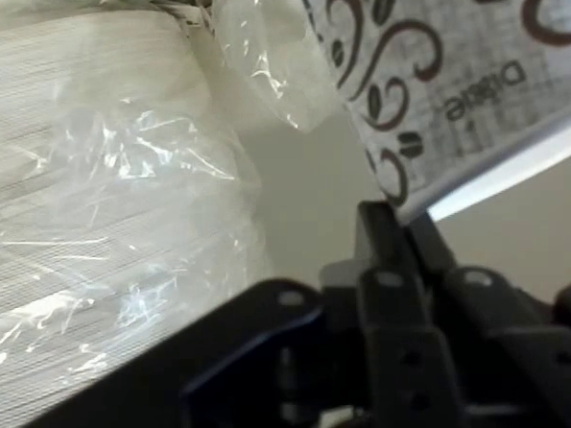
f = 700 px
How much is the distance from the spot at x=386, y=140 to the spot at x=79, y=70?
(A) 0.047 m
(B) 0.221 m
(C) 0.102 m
(B) 0.221 m
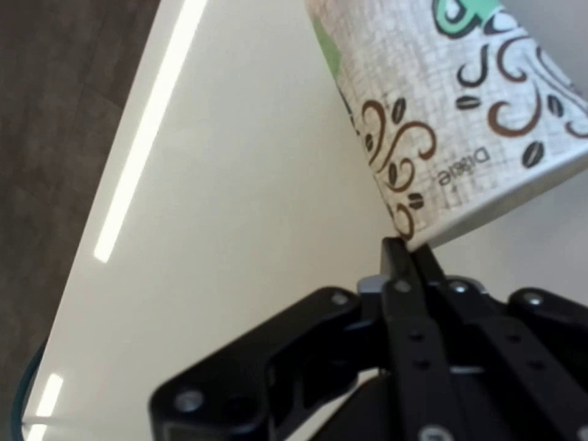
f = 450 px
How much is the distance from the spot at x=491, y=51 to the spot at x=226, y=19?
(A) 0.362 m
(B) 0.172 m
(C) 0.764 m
(B) 0.172 m
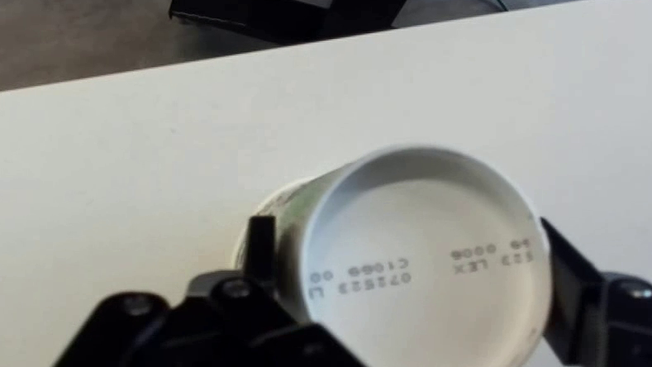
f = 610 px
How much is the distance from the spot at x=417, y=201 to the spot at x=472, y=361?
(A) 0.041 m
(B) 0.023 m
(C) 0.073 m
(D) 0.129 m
(A) 0.041 m
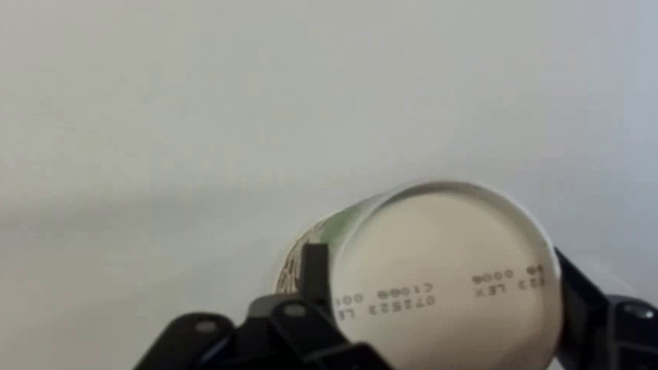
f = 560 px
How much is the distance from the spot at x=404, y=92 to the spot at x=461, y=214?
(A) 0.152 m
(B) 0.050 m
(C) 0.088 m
(A) 0.152 m
